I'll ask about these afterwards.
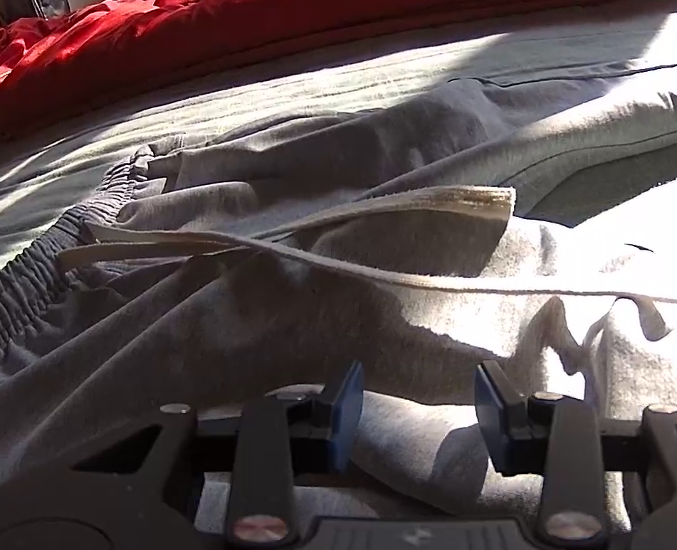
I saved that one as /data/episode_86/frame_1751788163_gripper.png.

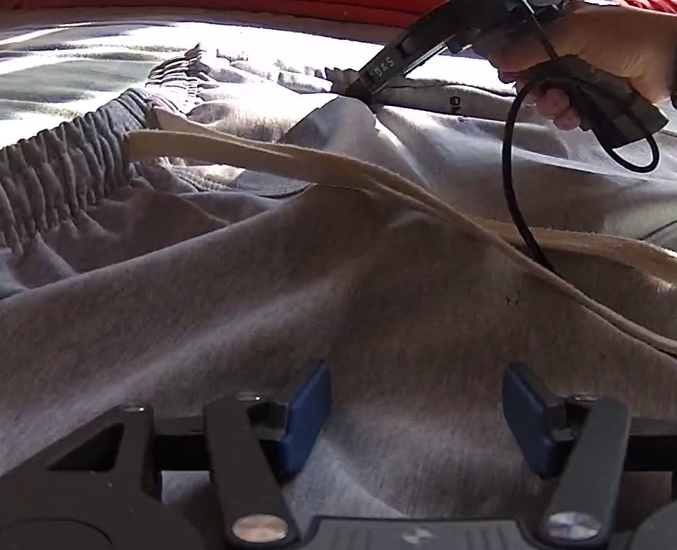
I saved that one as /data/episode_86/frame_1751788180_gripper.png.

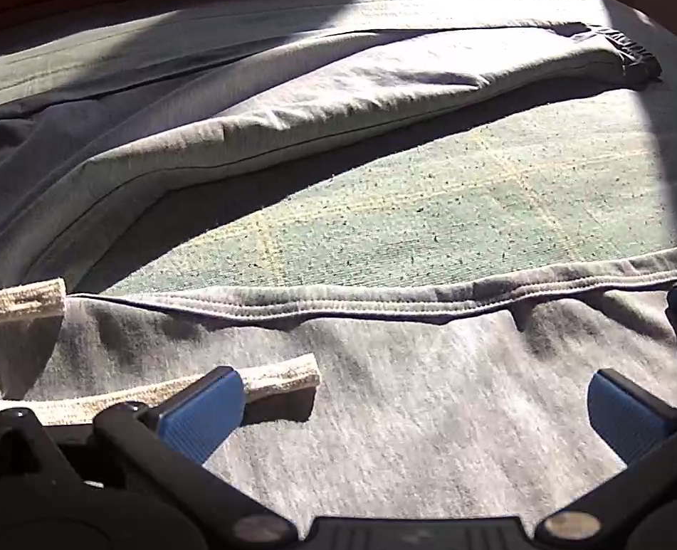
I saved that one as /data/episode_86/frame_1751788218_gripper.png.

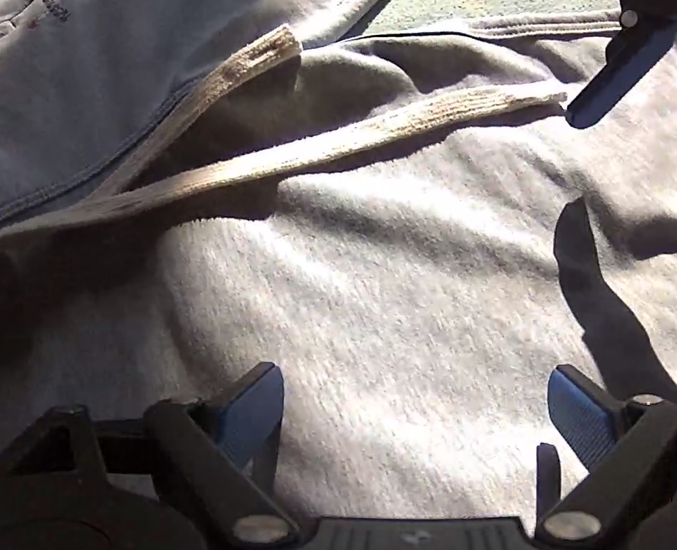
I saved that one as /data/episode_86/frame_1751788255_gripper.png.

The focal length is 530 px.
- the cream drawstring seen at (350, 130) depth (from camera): 21.9 centimetres
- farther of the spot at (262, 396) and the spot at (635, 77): the spot at (635, 77)
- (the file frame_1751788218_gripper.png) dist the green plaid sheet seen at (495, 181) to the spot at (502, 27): 30.4 centimetres
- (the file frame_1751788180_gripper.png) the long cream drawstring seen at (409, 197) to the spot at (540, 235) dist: 5.7 centimetres
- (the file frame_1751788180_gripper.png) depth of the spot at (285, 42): 51.0 centimetres
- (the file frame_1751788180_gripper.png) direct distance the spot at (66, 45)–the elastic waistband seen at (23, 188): 38.1 centimetres
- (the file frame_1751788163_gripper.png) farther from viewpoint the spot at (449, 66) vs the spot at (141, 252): the spot at (449, 66)
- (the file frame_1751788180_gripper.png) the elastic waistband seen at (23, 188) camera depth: 16.7 centimetres
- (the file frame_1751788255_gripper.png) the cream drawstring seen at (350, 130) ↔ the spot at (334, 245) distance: 5.4 centimetres
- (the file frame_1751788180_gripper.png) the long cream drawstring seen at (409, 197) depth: 19.7 centimetres
